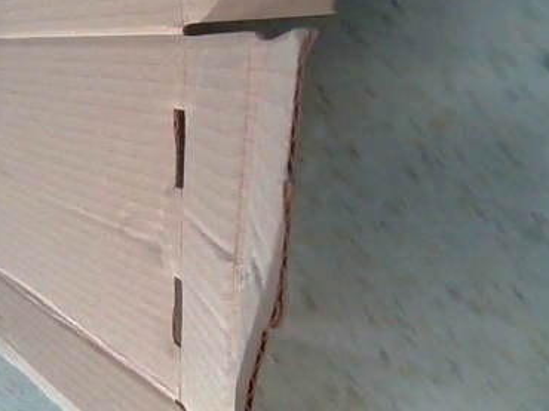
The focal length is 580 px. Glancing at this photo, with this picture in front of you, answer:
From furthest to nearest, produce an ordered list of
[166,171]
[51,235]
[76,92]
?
1. [51,235]
2. [76,92]
3. [166,171]

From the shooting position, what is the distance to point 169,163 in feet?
0.521

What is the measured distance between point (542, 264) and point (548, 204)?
14 millimetres

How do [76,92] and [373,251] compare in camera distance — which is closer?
[373,251]

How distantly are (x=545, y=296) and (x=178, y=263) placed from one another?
0.303 ft

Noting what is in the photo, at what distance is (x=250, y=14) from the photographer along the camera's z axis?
0.449 ft

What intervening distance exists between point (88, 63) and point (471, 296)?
13.1 centimetres

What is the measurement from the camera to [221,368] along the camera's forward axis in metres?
0.145

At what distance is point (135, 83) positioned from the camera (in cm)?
16.5

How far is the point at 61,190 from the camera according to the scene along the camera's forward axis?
0.202m

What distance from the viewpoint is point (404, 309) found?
15.7 centimetres

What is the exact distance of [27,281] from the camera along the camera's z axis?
230mm

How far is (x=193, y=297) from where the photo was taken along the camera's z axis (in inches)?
6.12

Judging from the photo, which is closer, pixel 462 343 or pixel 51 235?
pixel 462 343

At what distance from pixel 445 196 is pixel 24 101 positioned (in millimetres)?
154

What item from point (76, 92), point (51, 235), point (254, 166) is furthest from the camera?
point (51, 235)

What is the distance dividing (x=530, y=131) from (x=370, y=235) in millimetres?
47

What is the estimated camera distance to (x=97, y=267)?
0.192m

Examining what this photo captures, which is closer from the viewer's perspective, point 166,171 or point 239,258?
point 239,258

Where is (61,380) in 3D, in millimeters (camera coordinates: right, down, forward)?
(-83, 68, 217)

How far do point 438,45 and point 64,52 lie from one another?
0.118 m

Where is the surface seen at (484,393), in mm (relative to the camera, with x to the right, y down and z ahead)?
(53, 48, 147)

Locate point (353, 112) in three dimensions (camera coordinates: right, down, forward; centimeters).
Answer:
(2.1, -2.5, 16.0)
